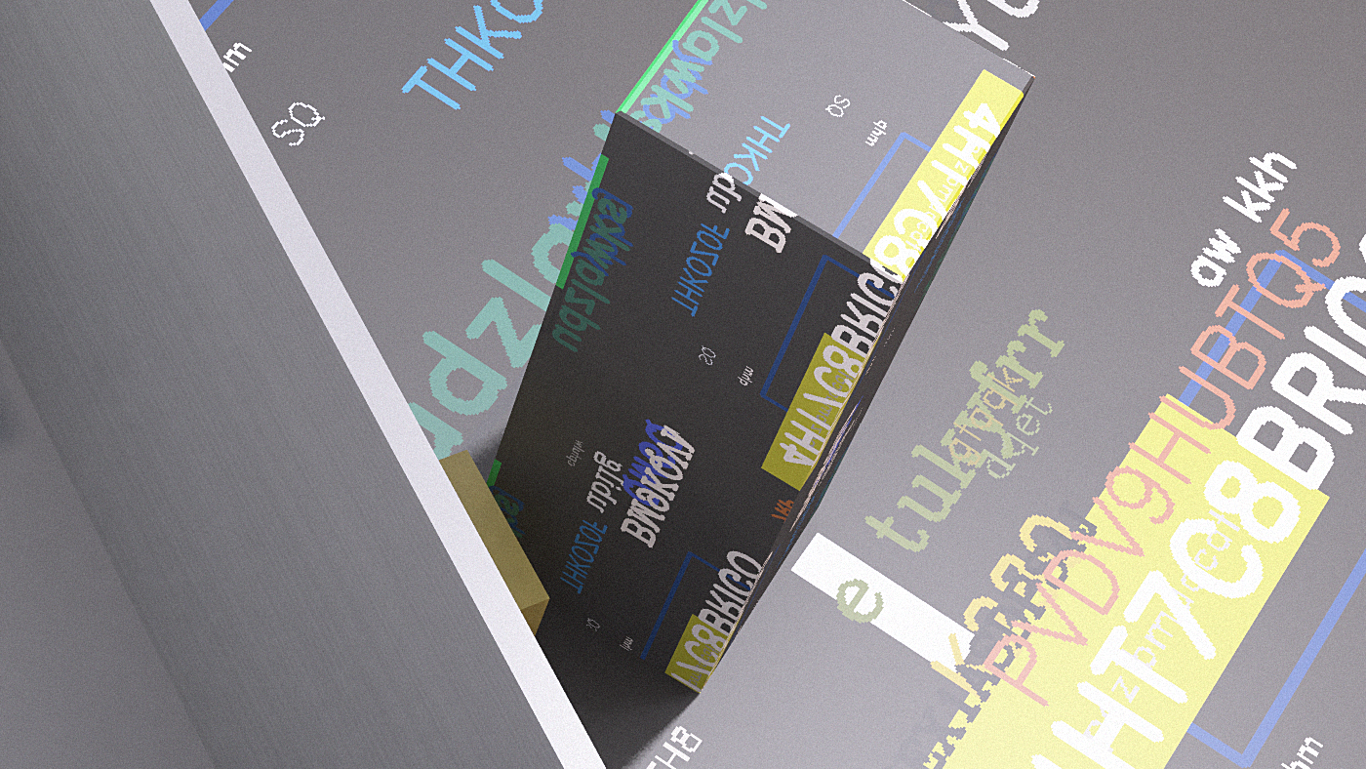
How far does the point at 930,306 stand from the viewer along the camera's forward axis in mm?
1099

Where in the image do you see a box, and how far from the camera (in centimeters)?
(738, 305), 88.1 centimeters

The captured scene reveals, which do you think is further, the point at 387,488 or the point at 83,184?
the point at 83,184

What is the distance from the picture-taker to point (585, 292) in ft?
2.979

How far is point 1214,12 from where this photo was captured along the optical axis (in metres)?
1.177

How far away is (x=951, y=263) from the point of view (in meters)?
1.108

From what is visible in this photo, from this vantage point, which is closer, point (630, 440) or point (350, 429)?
point (350, 429)

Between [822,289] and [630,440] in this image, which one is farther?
[630,440]

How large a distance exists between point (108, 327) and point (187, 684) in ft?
0.326

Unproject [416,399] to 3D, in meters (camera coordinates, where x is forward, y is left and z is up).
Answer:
(1.047, 0.073, -0.004)

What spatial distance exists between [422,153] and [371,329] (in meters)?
0.061

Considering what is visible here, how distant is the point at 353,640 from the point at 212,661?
112mm

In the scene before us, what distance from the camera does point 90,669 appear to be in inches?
38.69

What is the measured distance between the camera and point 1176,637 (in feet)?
3.479

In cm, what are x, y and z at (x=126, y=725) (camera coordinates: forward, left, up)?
(97.7, 14.2, -8.7)

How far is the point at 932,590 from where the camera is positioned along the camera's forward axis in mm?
1051

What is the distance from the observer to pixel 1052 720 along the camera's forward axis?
1.039 m

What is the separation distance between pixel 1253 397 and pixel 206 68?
39.8cm
